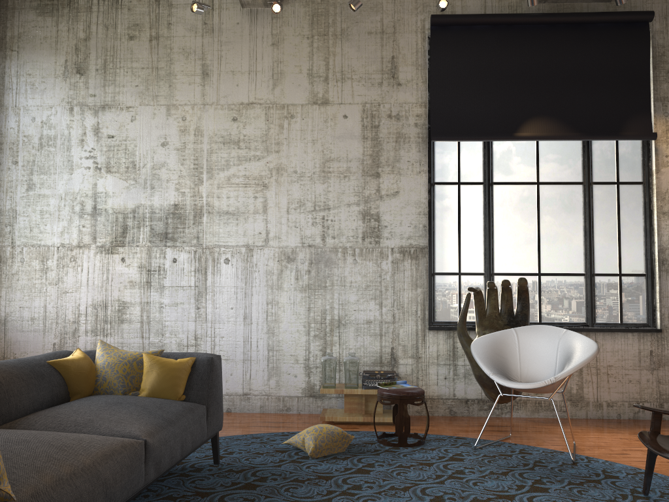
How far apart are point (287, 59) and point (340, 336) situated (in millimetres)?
3240

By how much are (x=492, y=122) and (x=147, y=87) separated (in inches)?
157

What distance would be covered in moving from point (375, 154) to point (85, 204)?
3405 mm

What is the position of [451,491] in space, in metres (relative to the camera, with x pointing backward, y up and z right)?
(-3.71, -1.42, 0.75)

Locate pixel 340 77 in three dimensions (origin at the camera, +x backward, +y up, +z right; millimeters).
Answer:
(-6665, 2212, 71)

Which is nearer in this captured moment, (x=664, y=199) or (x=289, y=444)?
(x=289, y=444)

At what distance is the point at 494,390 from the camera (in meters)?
5.81

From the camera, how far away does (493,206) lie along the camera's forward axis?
6.59 m

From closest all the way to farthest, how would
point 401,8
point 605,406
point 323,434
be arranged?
1. point 323,434
2. point 605,406
3. point 401,8

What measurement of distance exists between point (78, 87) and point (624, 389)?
278 inches

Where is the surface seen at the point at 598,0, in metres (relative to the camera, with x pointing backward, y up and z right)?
(-6.55, 3.04, 2.98)

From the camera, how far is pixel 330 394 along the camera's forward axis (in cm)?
643

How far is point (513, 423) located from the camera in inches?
234

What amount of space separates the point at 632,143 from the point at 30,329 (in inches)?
283

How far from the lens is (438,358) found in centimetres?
640

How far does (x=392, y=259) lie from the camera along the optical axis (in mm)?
6494

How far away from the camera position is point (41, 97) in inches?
268

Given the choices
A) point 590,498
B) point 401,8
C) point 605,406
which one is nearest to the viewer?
point 590,498

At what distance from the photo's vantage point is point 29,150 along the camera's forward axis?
6778mm

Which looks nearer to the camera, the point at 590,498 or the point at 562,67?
the point at 590,498

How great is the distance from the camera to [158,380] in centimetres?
383

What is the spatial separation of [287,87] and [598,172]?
12.1 ft

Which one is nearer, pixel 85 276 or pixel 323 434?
pixel 323 434
